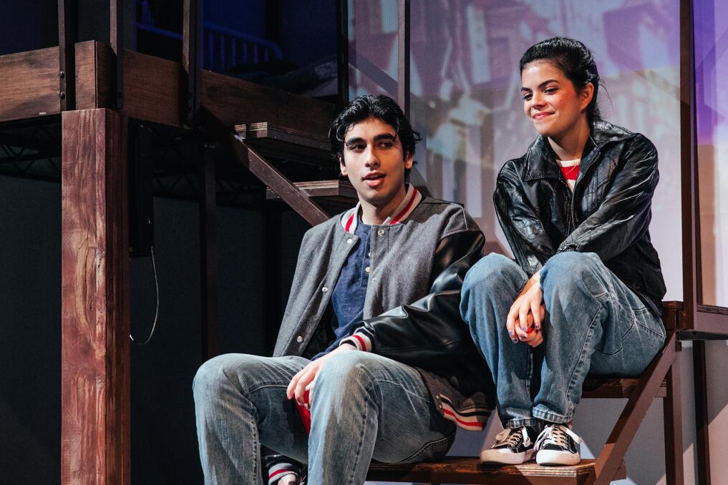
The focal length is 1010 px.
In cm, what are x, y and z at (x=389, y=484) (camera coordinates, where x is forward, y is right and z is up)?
(437, 11, -105)

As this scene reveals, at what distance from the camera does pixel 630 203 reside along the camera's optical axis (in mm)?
2520

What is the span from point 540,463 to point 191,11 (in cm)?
259

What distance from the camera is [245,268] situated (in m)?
7.22

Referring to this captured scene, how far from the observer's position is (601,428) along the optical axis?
3910mm

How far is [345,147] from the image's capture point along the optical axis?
2.75 meters

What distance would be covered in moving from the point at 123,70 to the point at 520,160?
171cm

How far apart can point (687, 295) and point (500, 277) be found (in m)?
0.81

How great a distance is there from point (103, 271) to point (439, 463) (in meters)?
1.71

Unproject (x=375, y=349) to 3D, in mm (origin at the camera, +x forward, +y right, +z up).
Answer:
(2358, 27, -251)

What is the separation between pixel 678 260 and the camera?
363 cm

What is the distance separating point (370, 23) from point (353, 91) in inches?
12.1

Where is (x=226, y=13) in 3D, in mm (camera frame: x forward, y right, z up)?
(7408, -1009, 1685)

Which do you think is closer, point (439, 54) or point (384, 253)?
point (384, 253)

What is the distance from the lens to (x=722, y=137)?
3.64m

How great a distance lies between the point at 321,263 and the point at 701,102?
66.3 inches

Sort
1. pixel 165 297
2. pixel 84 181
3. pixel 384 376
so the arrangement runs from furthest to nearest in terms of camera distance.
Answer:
pixel 165 297
pixel 84 181
pixel 384 376

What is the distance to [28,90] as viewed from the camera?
388 centimetres

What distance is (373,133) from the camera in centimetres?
271

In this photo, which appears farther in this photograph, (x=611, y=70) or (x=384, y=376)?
(x=611, y=70)

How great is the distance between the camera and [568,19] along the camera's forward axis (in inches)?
153

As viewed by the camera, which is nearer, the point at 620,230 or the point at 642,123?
the point at 620,230

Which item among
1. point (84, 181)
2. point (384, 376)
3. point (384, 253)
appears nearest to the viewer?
point (384, 376)
